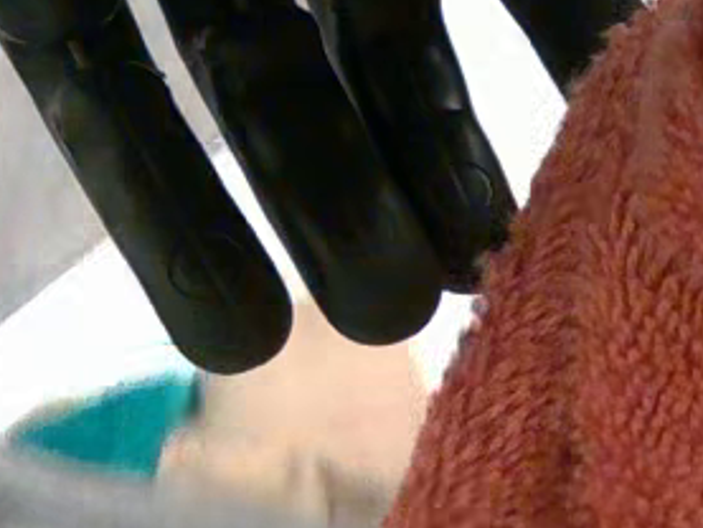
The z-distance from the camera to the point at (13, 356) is 25.0 in.
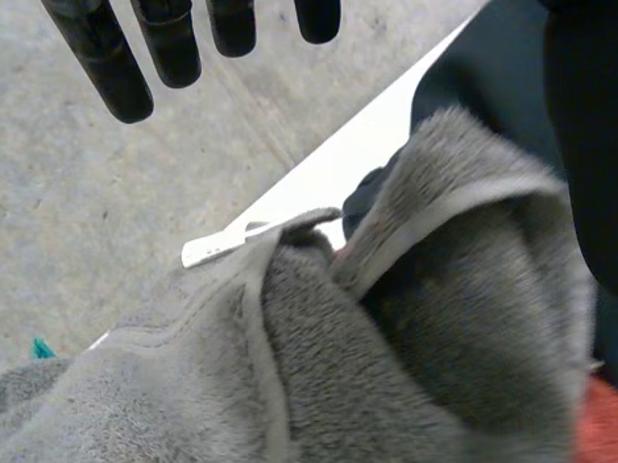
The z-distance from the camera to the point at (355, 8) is 26.3 in.
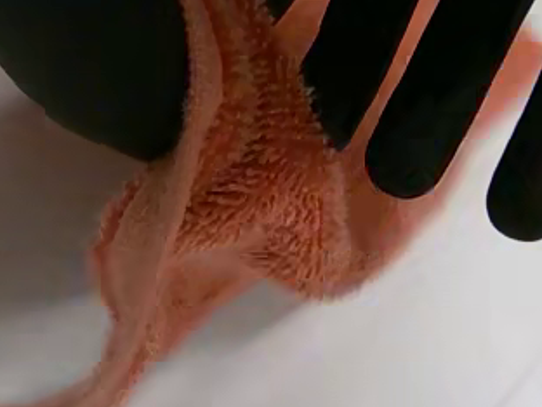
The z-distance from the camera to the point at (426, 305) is 12.6 in.
